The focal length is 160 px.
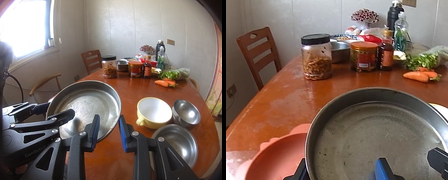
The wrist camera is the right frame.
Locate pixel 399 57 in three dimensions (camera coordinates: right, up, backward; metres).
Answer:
(0.278, 0.155, -0.691)

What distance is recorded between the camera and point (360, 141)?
14.1 cm

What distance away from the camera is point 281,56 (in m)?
1.399

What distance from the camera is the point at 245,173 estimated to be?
18.5cm

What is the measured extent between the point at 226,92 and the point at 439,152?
135.0 centimetres

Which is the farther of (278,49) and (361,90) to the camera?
(278,49)

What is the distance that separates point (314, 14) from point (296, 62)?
0.713 metres

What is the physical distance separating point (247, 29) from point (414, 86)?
144.2cm

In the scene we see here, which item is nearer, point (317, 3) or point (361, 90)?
point (361, 90)

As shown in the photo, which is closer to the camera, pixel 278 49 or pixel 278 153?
pixel 278 153

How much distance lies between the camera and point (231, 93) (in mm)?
1125

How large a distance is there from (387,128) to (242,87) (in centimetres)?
144.1

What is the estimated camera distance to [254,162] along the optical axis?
0.205 meters

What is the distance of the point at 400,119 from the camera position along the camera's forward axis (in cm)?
15.7

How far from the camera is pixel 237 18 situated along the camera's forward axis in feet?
3.680

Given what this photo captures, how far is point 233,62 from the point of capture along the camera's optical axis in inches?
45.11

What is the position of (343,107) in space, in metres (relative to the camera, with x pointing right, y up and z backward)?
(0.007, -0.017, -0.158)

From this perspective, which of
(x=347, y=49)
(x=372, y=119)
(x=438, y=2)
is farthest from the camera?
(x=438, y=2)

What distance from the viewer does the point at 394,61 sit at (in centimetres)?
63.8

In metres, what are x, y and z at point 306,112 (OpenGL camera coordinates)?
(-0.070, -0.051, -0.368)

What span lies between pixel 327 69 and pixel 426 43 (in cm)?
113.0

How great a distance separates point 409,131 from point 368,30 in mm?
736

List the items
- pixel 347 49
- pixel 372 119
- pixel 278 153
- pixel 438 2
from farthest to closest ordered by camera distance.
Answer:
pixel 438 2
pixel 347 49
pixel 278 153
pixel 372 119
